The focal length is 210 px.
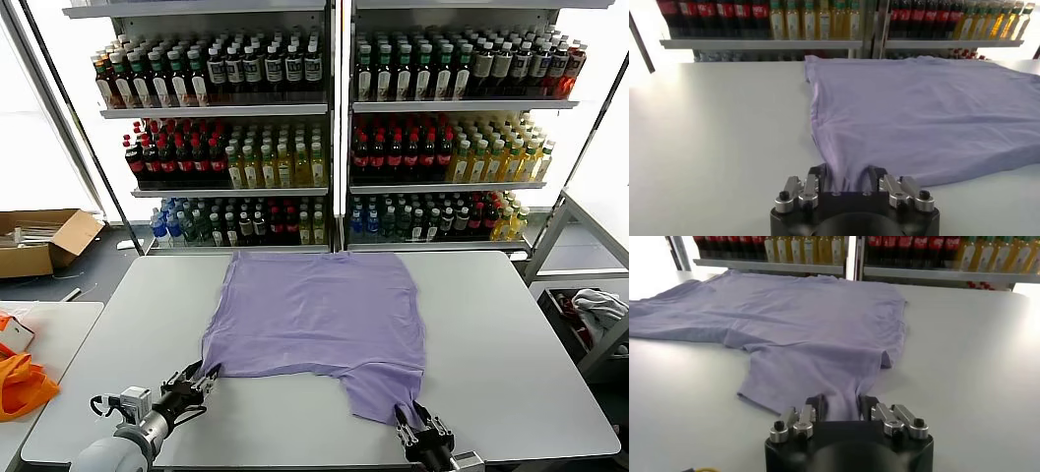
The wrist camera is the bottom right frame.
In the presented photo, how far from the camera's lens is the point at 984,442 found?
7.86 inches

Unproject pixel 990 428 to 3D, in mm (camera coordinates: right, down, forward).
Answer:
(155, 74, 210)

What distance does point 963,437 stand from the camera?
20.4 centimetres

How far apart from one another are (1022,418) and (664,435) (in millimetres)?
369

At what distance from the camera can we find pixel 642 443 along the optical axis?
0.20 meters

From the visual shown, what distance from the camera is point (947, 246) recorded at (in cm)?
90.2

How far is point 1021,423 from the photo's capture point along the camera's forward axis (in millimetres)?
213

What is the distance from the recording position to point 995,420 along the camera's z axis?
217 mm

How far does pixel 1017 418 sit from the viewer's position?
21.8cm

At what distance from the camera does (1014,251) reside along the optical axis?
35.23 inches

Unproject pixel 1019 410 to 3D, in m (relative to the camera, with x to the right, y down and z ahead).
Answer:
(0.198, 0.060, 0.226)

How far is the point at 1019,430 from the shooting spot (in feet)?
0.68

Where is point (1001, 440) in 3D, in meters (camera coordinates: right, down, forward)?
(0.158, 0.082, 0.200)
